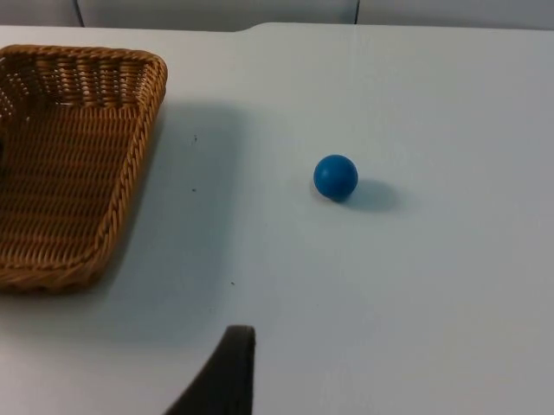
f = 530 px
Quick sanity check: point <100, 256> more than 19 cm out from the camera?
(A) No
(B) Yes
B

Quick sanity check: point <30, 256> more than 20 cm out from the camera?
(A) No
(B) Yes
B

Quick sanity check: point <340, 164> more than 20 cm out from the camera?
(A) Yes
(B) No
A

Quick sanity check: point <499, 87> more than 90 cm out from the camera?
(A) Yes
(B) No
B

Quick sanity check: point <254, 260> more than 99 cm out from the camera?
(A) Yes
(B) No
B

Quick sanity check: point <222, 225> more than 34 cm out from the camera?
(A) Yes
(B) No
A

